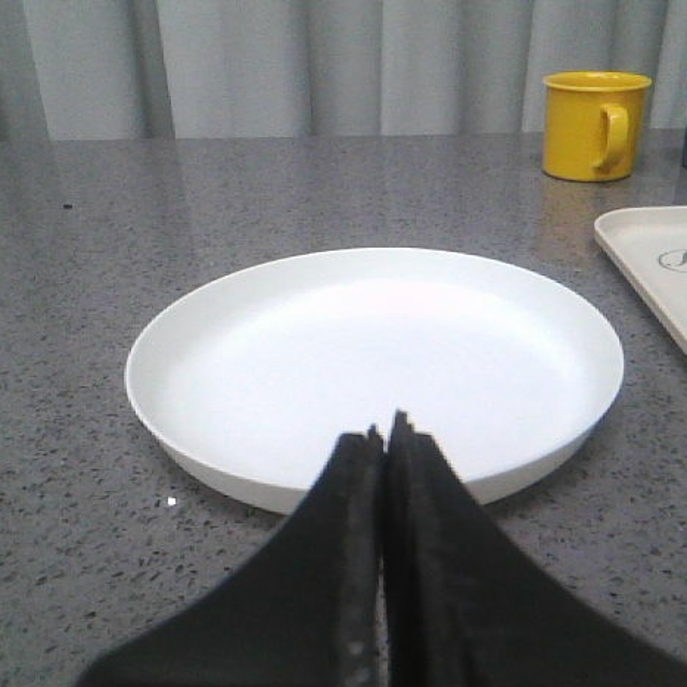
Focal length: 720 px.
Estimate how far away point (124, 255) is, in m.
0.43
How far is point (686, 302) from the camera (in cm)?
34.2
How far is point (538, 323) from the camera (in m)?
0.32
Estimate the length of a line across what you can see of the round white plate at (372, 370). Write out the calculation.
Physical size ≈ 17.3 cm
Edge pixels: (126, 391), (623, 365)
Apparent size = sqrt((623 - 126)^2 + (391 - 365)^2) = 498 px
